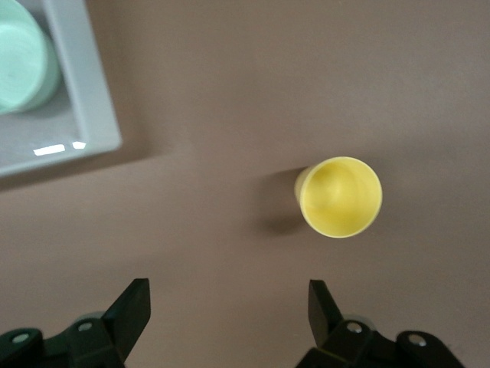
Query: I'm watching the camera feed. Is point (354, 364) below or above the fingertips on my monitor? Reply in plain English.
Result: Point (354, 364) appears below the fingertips in the camera image.
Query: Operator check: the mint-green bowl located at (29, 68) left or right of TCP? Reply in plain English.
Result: With the gripper as reference, the mint-green bowl located at (29, 68) sits to the left.
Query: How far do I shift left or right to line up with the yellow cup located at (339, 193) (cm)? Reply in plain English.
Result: For the fingers to line up with the yellow cup located at (339, 193), the hand should shift 11.9 cm right.
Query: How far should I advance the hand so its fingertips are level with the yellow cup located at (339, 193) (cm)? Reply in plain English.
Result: Depth-wise, along the approach, the yellow cup located at (339, 193) lies in front of the fingers by 19.0 cm.
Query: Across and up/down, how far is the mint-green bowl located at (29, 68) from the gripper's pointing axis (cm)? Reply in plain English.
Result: Aligning the claw with the mint-green bowl located at (29, 68) in the gripper's own frame takes 23.6 cm left and 18.1 cm up.
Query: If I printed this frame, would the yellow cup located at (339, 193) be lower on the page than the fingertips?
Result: No.
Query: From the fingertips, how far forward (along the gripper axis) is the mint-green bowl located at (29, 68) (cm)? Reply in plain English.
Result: The forward offset of the mint-green bowl located at (29, 68) from the gripper's fingertips along the tool axis is 18.5 cm.
